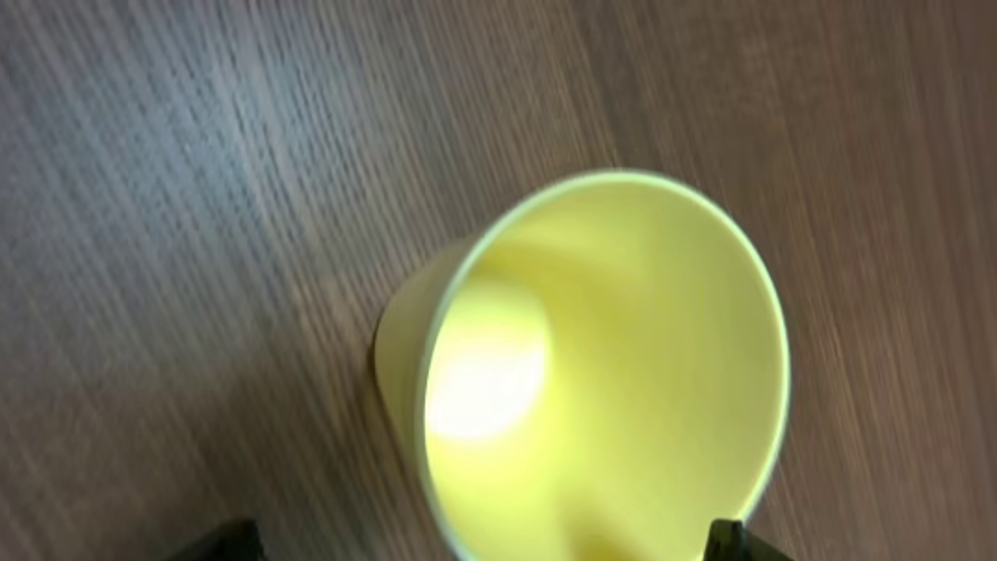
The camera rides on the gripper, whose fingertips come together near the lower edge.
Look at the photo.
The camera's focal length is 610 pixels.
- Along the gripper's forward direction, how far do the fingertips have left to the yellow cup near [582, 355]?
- 8.2 centimetres
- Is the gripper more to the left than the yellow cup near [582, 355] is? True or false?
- true
